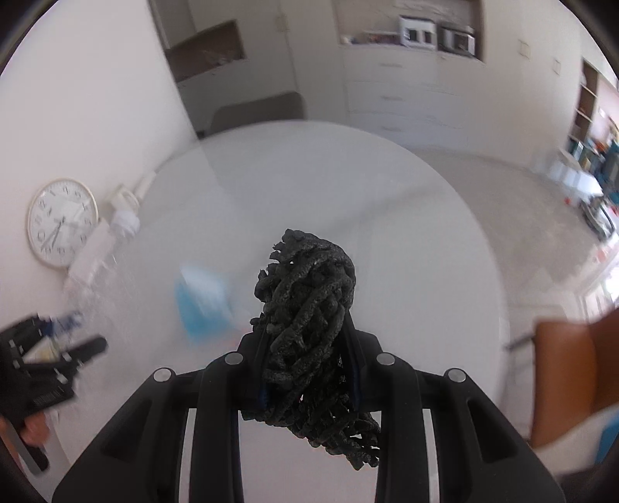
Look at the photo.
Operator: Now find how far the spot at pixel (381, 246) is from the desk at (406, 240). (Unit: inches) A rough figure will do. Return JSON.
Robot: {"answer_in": 2}
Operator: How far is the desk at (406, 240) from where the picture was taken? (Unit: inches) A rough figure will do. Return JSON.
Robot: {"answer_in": 15}
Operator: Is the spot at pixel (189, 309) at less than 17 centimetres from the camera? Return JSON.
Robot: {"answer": false}
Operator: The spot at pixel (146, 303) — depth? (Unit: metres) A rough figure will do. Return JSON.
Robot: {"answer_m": 0.39}
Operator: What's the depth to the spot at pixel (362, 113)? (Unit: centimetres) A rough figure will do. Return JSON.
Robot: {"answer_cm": 177}
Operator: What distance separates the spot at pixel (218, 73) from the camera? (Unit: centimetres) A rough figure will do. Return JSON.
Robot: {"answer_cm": 162}
